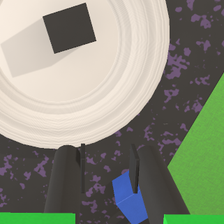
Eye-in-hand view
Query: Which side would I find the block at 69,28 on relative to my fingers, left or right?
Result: Left.
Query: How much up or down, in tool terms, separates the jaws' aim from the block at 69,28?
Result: Up 3.7 cm.
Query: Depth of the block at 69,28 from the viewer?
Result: 34.2 cm.
